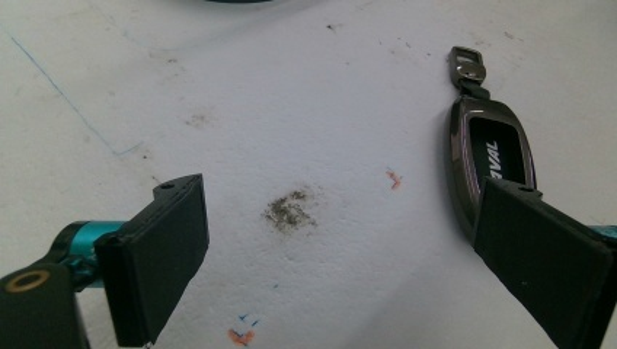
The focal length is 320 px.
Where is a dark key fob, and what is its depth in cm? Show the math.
Position in the image: (489, 151)
Opposite edges: (447, 146), (524, 136)
Size in the image = √((524 − 447)² + (146 − 136)²) = 78 px
Actual size ≈ 3.9 cm
Distance from the camera = focal length × actual size / size in the image = 320 × 3.9 / 78 = 16.0 cm
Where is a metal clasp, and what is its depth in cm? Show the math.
Position in the image: (467, 69)
Opposite edges: (450, 66), (483, 66)
Size in the image = 483 − 450 = 33 px
Actual size ≈ 2.2 cm
Distance from the camera = focal length × actual size / size in the image = 320 × 2.2 / 33 = 21.3 cm
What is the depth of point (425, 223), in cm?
15.0
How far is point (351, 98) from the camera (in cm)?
19.5
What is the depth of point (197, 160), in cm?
15.8
